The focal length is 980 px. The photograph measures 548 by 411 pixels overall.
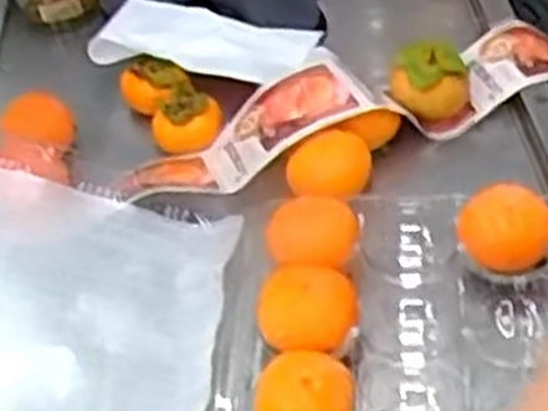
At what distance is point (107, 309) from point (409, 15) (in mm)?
410

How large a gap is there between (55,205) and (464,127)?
0.852ft

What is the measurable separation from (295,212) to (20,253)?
0.496 feet

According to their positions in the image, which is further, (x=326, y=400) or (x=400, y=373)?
(x=400, y=373)

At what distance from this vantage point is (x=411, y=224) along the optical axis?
1.859 feet

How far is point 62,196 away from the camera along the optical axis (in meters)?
0.56

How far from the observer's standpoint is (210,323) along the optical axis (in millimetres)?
514

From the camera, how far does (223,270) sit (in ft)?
1.74

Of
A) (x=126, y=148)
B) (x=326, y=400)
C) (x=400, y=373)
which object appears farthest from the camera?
(x=126, y=148)

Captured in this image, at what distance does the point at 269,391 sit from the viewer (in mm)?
474

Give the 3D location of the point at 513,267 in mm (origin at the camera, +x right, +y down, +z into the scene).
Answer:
(127, 33, 523)

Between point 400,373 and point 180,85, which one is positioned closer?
point 400,373

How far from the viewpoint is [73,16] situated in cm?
74.0

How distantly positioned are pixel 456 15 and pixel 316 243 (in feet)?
1.13

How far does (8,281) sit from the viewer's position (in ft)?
1.69

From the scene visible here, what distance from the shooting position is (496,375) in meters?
0.50

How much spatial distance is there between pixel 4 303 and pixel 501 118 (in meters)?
0.33

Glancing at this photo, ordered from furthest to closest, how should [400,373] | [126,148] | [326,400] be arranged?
1. [126,148]
2. [400,373]
3. [326,400]

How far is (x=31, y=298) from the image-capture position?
1.676 feet

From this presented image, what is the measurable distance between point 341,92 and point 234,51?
9.9 cm

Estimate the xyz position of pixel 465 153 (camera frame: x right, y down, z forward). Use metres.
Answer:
(0.122, -0.033, 0.628)

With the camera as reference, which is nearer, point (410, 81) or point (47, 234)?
point (47, 234)

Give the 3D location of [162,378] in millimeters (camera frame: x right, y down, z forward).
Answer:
(-57, 88, 499)
